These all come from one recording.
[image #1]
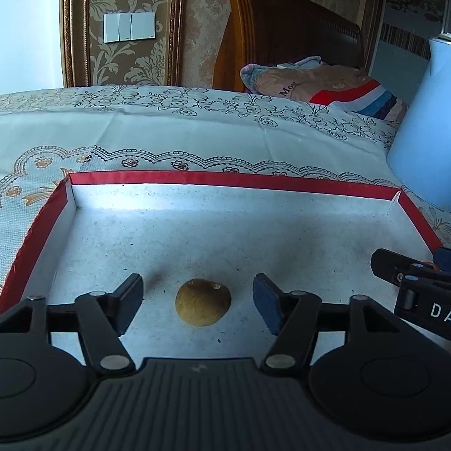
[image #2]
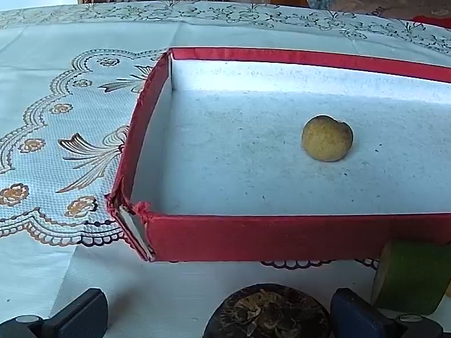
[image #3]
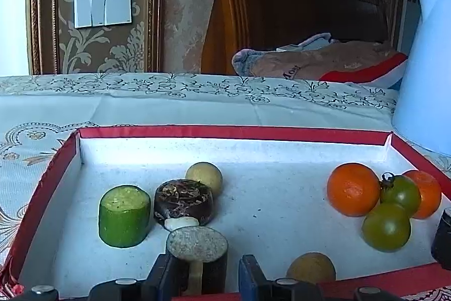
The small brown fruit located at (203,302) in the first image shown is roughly 1.2 inches across.
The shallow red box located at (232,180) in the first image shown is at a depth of 8.6 inches.
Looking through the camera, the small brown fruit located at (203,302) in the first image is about 5.8 inches away.
